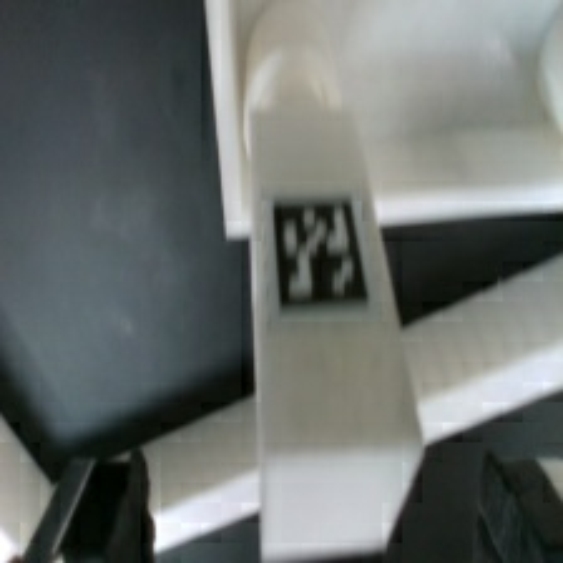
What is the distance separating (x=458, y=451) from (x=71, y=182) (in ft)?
0.789

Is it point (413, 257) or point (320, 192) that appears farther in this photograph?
point (413, 257)

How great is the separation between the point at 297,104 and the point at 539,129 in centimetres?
11.3

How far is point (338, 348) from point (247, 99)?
65 mm

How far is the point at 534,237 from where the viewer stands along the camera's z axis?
197 mm

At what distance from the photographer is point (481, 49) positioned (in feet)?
0.508

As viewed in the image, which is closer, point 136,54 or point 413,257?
point 136,54

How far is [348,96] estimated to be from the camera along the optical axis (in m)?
0.159

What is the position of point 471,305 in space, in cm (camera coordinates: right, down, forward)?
(9.7, 0.8, 20.7)

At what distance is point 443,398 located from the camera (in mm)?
192

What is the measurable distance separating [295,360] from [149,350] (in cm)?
14.8

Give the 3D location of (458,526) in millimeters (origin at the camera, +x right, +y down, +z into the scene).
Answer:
(129, 105, 297)

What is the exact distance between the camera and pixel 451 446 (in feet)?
0.848

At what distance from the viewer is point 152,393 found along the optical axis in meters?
0.223

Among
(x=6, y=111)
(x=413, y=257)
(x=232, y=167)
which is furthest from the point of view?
(x=413, y=257)

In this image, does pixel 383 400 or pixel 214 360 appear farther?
pixel 214 360

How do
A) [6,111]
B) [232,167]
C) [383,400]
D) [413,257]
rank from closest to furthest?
1. [383,400]
2. [232,167]
3. [6,111]
4. [413,257]

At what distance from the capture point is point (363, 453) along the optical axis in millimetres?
77

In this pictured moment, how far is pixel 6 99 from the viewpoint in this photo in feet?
0.505

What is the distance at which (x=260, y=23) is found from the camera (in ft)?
0.454

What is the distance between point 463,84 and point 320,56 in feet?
0.229

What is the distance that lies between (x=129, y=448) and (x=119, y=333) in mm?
56

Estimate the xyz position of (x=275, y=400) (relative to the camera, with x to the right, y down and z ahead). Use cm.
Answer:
(-0.2, 1.4, 8.0)
